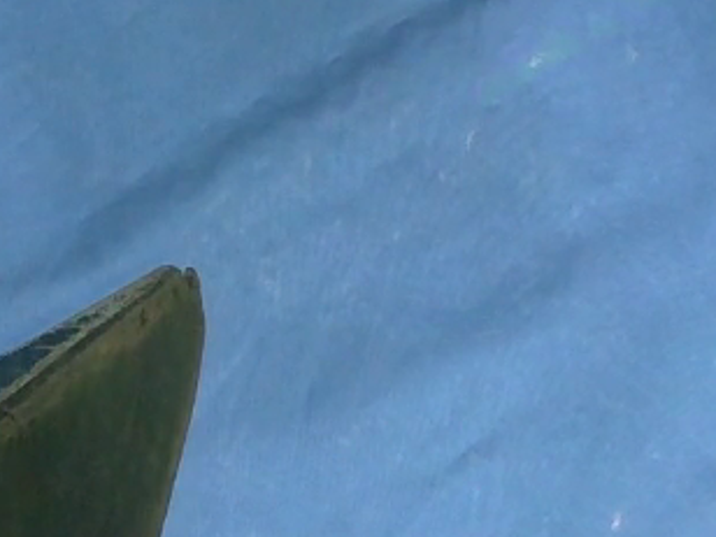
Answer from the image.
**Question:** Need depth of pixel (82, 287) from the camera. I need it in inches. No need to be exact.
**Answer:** That's 12 inches.

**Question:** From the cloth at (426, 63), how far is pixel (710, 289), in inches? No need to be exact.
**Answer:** Best guess: 6 inches.

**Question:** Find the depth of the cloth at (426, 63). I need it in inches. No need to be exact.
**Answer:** Roughly 13 inches.

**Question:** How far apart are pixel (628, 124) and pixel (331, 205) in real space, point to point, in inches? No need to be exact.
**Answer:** Around 5 inches.

